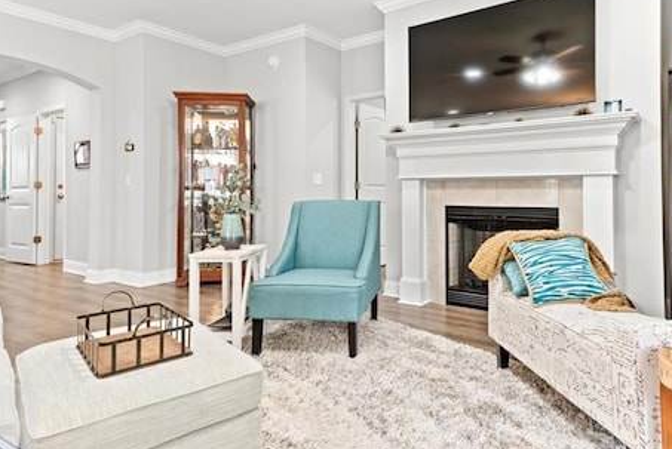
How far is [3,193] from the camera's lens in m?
7.44

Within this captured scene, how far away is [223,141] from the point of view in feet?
16.7

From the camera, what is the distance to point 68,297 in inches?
179

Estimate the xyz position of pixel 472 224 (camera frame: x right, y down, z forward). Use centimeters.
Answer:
(115, 0, 381)

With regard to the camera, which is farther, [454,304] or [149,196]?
[149,196]

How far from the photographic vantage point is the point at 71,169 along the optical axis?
6.26 metres

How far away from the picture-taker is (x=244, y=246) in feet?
10.6

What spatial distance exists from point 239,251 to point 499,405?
1.81 meters

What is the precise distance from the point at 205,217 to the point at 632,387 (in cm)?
441

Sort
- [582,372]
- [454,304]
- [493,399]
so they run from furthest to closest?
[454,304] → [493,399] → [582,372]

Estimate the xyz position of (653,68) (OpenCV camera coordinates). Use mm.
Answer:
(2005, -982, 2724)

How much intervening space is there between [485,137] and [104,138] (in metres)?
3.95

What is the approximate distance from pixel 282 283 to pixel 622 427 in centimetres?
178

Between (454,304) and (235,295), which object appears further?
(454,304)

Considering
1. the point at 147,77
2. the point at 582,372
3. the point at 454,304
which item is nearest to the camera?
the point at 582,372

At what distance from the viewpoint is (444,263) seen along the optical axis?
387 cm

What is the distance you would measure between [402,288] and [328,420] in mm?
2123

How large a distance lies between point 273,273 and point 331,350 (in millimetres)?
611

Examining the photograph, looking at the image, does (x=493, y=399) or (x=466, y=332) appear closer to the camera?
(x=493, y=399)

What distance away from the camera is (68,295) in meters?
4.62

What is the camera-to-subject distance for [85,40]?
191 inches

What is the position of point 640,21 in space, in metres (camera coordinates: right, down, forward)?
(1.97, -1.31, 2.78)

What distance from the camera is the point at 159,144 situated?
16.6ft
